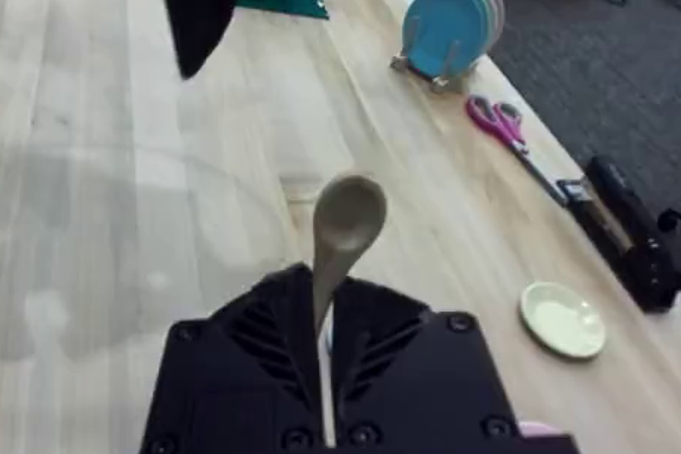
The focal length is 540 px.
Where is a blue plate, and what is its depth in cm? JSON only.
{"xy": [450, 11], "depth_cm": 70.5}
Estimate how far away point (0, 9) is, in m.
0.631
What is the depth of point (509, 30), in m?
3.223
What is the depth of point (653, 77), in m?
3.261
